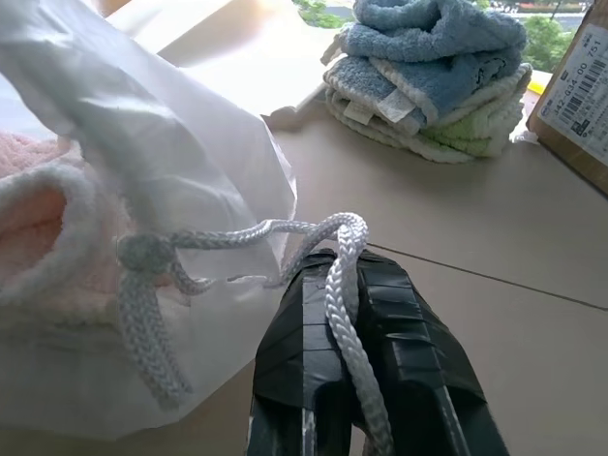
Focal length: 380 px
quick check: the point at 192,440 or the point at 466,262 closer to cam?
the point at 192,440
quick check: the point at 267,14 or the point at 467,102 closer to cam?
the point at 467,102
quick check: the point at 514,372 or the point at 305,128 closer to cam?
the point at 514,372
